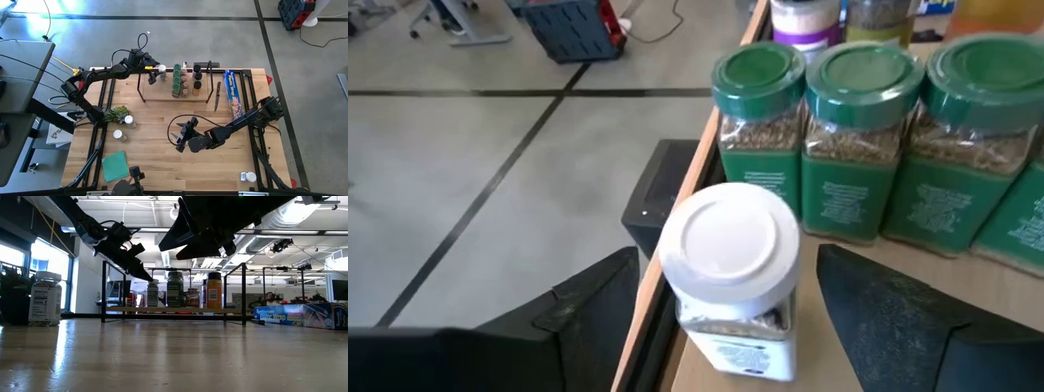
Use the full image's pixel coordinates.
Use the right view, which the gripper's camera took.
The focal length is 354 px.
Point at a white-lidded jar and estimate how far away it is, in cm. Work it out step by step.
Position in the image: (731, 277)
Edges: (665, 278), (797, 283)
Apparent size = sqrt((797 - 665)^2 + (283 - 278)^2) = 132 px
Physical size: about 3.8 cm
Distance = focal length * physical size / apparent size = 354 * 3.8 / 132 = 10.2 cm
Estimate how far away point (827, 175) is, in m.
0.167
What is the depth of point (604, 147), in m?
1.666
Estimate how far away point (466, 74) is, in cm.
255.0
